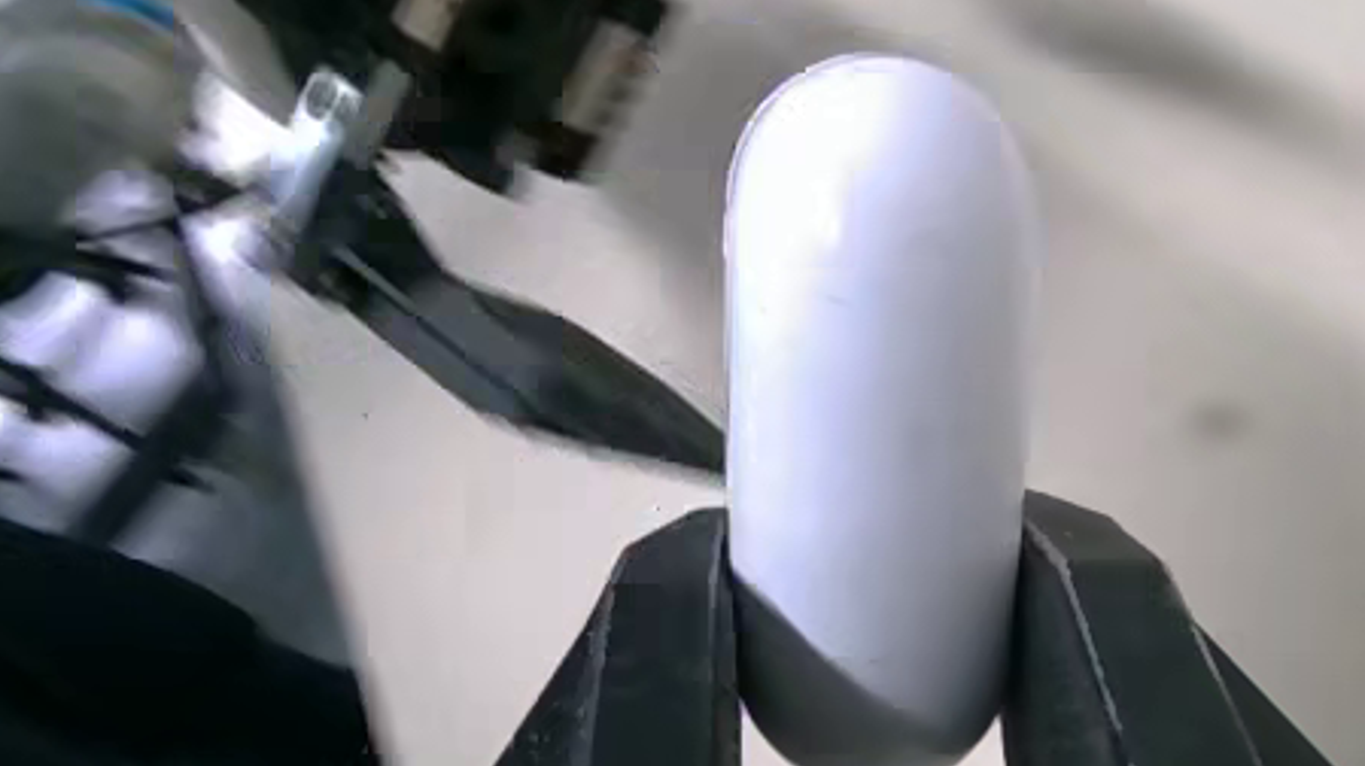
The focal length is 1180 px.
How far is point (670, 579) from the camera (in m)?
0.078
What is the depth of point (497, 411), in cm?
16.8
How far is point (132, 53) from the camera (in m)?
0.241
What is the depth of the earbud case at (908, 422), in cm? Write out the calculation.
Real size ≈ 2.0 cm
Edges: (725, 422), (1026, 422)
Size in pixels = 1026 − 725 = 301 px
Distance = focal length × real size ÷ size in pixels = 1180 × 2.0 ÷ 301 = 7.8 cm
